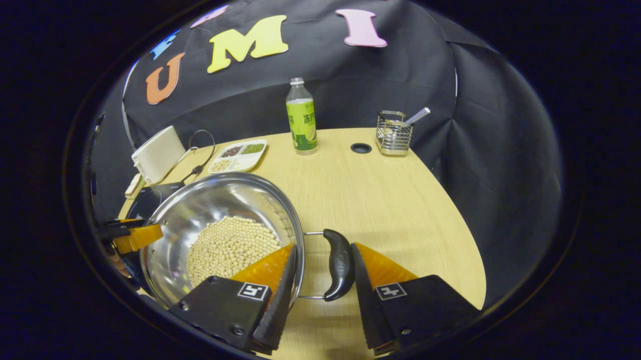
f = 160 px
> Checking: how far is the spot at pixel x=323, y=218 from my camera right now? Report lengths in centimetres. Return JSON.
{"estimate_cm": 24.9}
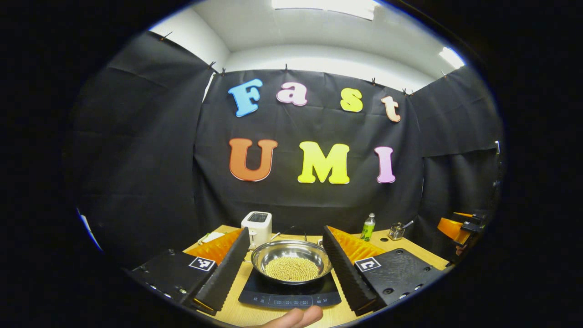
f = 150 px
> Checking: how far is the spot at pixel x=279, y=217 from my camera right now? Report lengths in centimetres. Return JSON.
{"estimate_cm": 87.3}
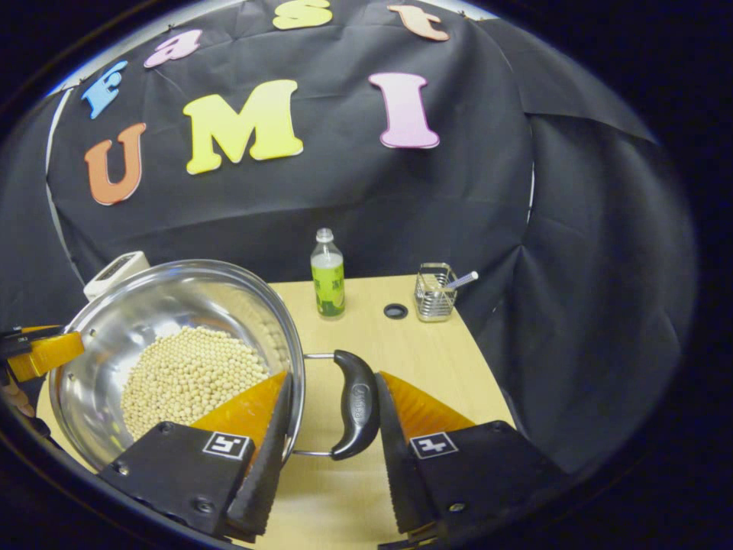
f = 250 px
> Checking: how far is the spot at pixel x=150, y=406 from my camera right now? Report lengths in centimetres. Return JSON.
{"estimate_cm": 12.1}
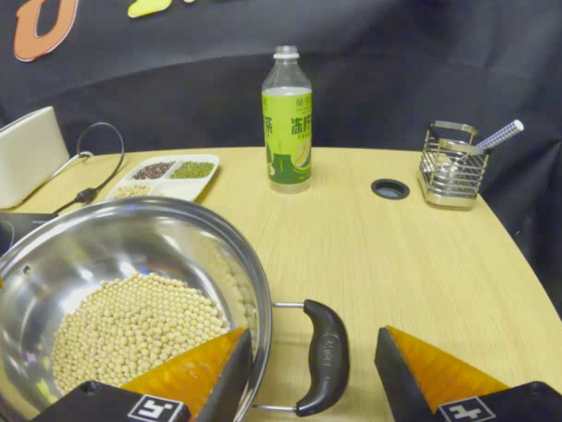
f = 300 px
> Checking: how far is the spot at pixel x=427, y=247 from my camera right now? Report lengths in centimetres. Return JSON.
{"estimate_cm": 29.4}
